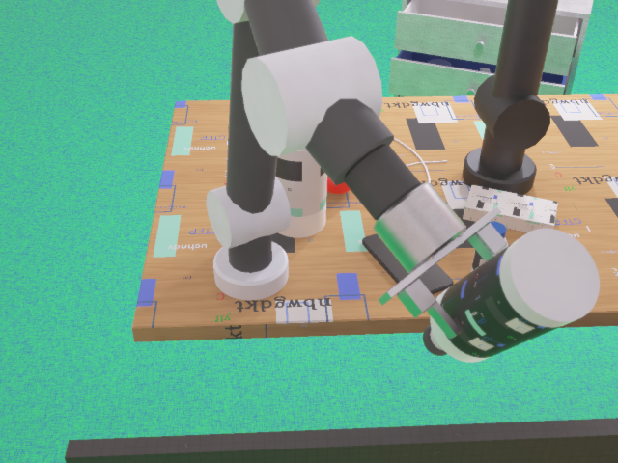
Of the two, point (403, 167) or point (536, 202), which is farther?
point (536, 202)

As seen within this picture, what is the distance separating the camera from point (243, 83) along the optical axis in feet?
1.96

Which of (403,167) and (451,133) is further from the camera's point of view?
(451,133)

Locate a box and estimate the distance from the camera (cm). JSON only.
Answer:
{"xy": [512, 208], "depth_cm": 114.5}

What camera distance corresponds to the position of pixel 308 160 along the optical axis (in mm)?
1038

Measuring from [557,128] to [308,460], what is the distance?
0.94 meters

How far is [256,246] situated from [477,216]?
0.38 m

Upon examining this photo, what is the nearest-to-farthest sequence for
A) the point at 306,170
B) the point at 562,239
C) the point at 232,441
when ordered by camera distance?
the point at 562,239 < the point at 232,441 < the point at 306,170

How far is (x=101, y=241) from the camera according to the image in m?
2.48

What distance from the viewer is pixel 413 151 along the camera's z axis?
1.32 metres

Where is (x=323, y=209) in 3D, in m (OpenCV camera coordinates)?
(0.021, -0.033, 1.116)

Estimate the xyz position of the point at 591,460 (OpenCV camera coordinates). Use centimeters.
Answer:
(28.3, 23.0, 72.9)

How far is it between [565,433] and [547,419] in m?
1.29

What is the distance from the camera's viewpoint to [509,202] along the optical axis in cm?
116.0

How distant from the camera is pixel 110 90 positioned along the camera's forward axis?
339.0cm

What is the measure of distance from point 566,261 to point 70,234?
226.3 cm

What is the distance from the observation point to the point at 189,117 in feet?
4.67

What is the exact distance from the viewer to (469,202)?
3.802 feet
